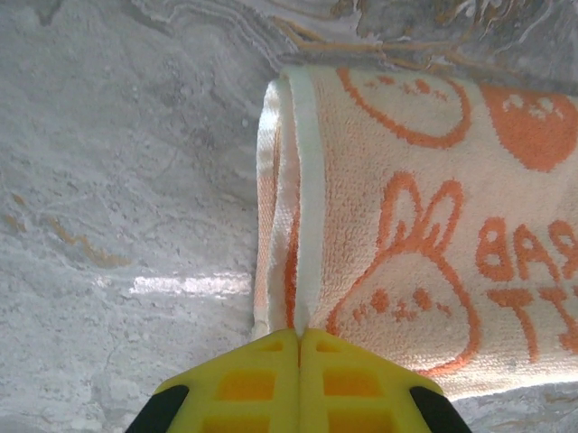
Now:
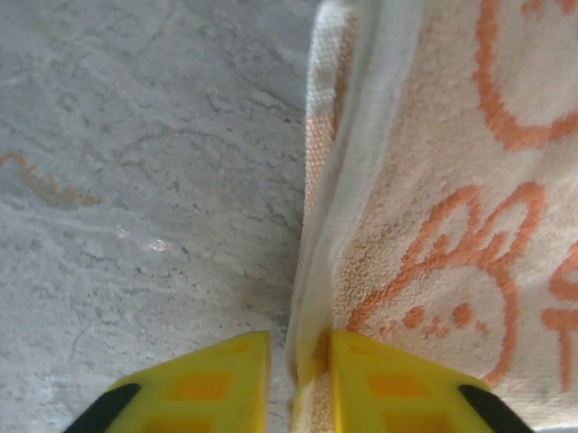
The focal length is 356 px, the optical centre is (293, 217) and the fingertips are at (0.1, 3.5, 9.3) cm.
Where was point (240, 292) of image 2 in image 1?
[219, 316]
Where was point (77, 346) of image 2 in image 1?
[110, 359]
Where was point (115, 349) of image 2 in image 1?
[136, 360]
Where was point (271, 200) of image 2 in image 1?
[236, 256]
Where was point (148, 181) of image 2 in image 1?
[161, 249]
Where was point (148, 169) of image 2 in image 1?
[161, 242]
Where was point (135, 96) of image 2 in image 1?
[154, 201]
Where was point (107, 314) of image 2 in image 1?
[132, 335]
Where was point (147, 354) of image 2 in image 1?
[158, 362]
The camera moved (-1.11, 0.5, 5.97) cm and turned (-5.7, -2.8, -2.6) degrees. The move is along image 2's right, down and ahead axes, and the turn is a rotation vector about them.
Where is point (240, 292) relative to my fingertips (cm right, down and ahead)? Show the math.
Same point in image 1: (219, 316)
Lens distortion: small
With the camera's turn undone = (219, 316) rotated by (5.7, 2.8, 2.6) degrees = (235, 275)
Shift in y = 275 - 292 = -17 px
Pixels from centre = 275 - 217 = 58 px
Depth = (focal length * move down - pixels from centre * move ahead) / shift = (356 * 0.5 - 58 * 5.97) / (-17) = (178 - 346.26) / (-17) = -168.26 / (-17) = 9.9 cm
Right of the camera = (x - centre x) * depth / focal length = (240 - 293) * 9.9 / 356 = -1.5 cm
Down from the camera = (y - centre y) * depth / focal length = (292 - 217) * 9.9 / 356 = 2.1 cm
From the fingertips = (right, down, depth) - fingertips = (-1.5, 2.1, 9.9) - (0.1, 3.5, 9.3) = (-1.6, -1.4, 0.6) cm
Would closing now pinch that exact spot? maybe
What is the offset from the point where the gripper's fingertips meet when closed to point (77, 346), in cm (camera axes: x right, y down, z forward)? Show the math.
Same point in image 1: (110, 359)
Lens distortion: small
With the camera's turn undone = (110, 359) rotated by (5.7, 2.8, 2.6) degrees = (132, 309)
Shift in x = 132 - 77 = 55 px
Pixels from centre = 132 - 293 = -161 px
Depth = (focal length * move right - pixels from centre * move ahead) / shift = (356 * (-1.11) - (-161) * 5.97) / 55 = (-395.16 - (-961.17)) / 55 = 566.01 / 55 = 10.3 cm
Right of the camera ≈ -6.4 cm
Down from the camera ≈ 3.8 cm
From the fingertips = (right, down, depth) - fingertips = (-6.4, 3.8, 10.3) - (0.1, 3.5, 9.3) = (-6.5, 0.3, 1.0) cm
Would closing now pinch that exact spot? no
